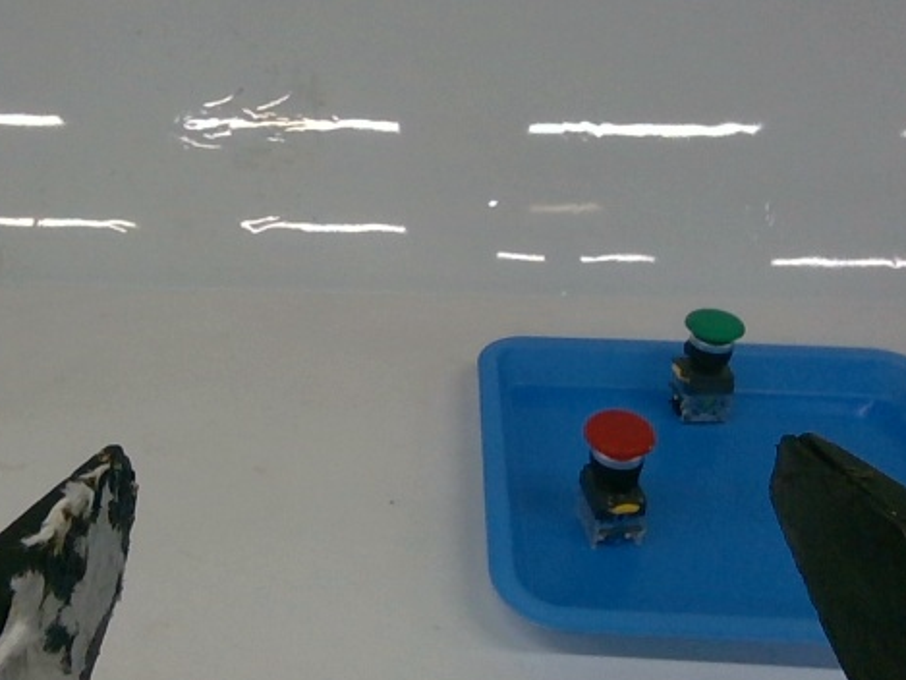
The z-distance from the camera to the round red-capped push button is 17 inches.
